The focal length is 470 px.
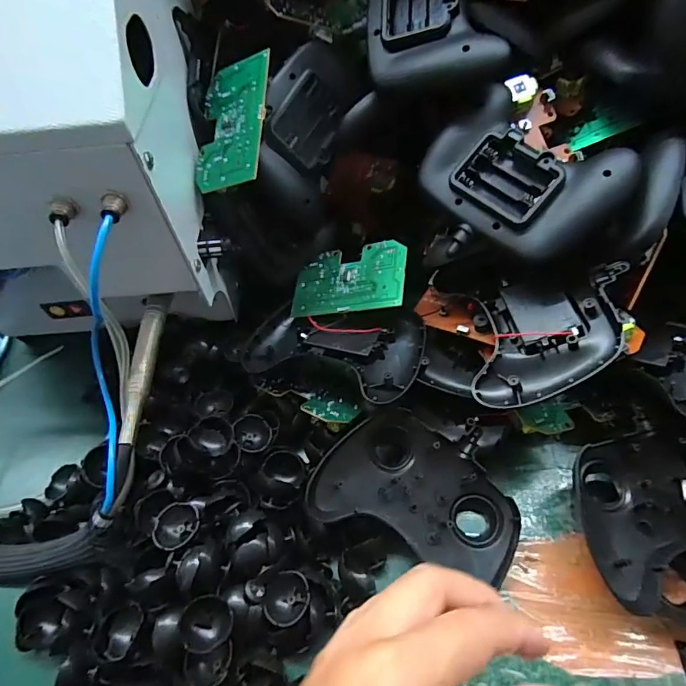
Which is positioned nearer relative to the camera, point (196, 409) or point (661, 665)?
point (661, 665)

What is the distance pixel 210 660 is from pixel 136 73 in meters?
0.31

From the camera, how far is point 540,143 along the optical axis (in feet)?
1.03

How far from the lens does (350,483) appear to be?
0.30 metres

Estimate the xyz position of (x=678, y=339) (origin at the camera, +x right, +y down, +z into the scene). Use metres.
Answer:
(0.221, -0.003, 0.307)

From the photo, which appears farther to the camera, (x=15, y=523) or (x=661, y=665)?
(x=15, y=523)

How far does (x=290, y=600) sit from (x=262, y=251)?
23.7cm

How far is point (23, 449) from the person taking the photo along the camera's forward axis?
372mm

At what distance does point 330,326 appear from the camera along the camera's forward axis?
0.34m

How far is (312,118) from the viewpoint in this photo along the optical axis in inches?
13.27

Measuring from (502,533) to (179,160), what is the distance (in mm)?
311

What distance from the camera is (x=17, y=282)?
0.35 m

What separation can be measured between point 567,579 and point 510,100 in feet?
1.01

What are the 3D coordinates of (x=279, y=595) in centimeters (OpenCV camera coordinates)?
(-3.7, 14.4, 26.7)

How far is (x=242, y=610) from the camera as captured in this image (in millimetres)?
257

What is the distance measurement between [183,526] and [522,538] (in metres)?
0.21

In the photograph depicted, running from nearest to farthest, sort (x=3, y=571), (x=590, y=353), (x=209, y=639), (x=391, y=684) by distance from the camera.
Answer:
(x=391, y=684) → (x=209, y=639) → (x=590, y=353) → (x=3, y=571)

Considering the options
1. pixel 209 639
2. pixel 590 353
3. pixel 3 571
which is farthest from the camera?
pixel 3 571

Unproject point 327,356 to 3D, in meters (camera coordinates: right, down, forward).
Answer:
(-0.011, 0.010, 0.330)

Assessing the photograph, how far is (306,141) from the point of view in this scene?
337 mm

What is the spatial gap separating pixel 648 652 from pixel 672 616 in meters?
0.03

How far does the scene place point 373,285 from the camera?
1.097 feet

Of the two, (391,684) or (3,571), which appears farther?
(3,571)
